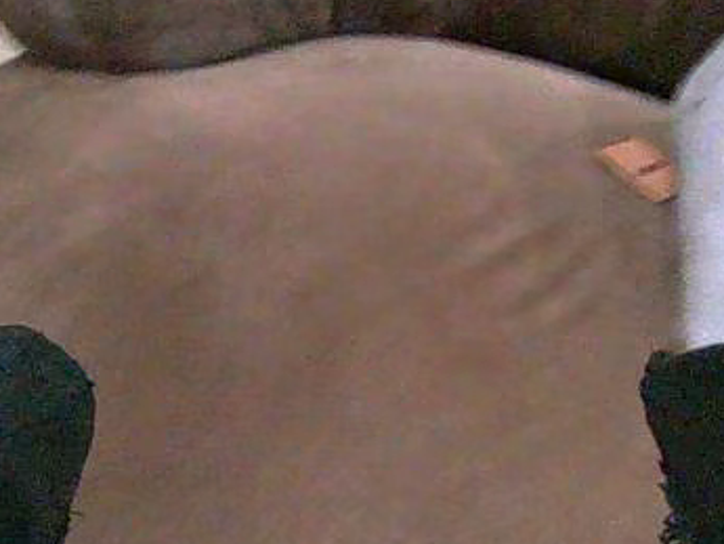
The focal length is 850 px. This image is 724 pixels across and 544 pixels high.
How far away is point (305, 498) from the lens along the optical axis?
318mm

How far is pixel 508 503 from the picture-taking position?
1.064 feet

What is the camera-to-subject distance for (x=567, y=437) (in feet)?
1.137

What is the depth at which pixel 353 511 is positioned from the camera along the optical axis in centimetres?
31.6

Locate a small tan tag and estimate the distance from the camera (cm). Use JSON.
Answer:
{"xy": [641, 169], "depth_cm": 50.2}

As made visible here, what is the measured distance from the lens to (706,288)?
373 millimetres

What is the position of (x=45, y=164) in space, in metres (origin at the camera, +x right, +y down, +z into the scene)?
(-0.172, -0.058, 0.449)

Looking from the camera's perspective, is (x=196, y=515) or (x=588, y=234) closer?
(x=196, y=515)

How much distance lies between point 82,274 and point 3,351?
0.312 metres

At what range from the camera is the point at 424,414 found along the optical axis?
0.344m

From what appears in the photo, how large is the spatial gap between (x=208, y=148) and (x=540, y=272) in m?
0.188

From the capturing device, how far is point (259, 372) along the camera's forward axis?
1.145ft

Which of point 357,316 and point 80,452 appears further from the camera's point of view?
point 357,316

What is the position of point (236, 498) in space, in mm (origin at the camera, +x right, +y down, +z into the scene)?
(-48, 86, 318)

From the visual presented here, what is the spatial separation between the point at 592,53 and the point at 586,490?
1.179ft

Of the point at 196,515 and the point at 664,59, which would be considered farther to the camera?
the point at 664,59

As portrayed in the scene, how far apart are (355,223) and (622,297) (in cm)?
13.2

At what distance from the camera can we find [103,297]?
0.376 metres
